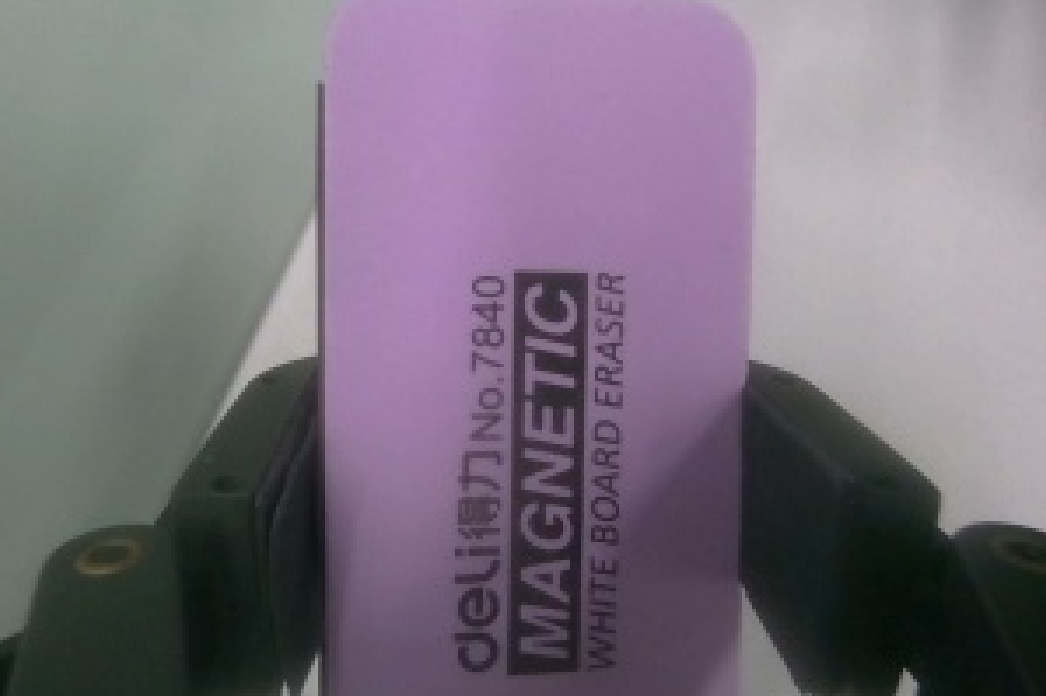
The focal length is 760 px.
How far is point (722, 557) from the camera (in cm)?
8.6
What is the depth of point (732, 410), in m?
0.09
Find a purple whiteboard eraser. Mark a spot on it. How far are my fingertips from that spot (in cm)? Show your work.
Where the fingertips would meet: at (512, 418), depth ≈ 11.4 cm
Purple whiteboard eraser: at (536, 110), depth ≈ 8.0 cm
Ahead = object depth − fingertip depth = 8.0 − 11.4 = -3.4 cm
Right of the fingertips ≈ 0.0 cm
Down from the fingertips ≈ -3.5 cm
Distance = √(ahead² + right² + down²) = √((-3.4)² + 0.0² + (-3.5)²) = 4.9 cm
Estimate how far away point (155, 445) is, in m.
0.15
